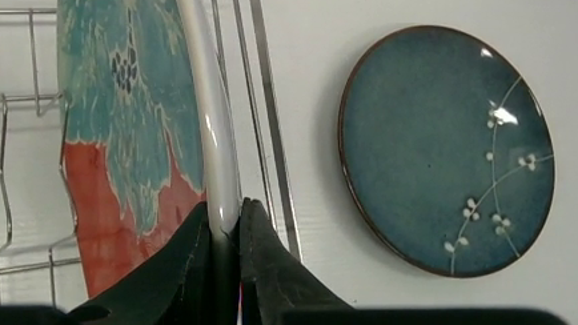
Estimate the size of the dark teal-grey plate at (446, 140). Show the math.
Actual size ≈ 21.0 cm
Edges: (405, 30), (487, 274)
Apparent size = sqrt((487 - 405)^2 + (274 - 30)^2) = 257 px
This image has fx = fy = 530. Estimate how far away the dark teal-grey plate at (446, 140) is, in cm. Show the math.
Distance = focal length * actual size / apparent size = 530 * 21.0 / 257 = 43.3 cm
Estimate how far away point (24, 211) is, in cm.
34.6
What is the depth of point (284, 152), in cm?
40.3
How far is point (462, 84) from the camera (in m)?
0.463
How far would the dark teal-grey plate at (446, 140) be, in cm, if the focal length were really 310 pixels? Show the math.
Distance = focal length * actual size / apparent size = 310 * 21.0 / 257 = 25.3 cm
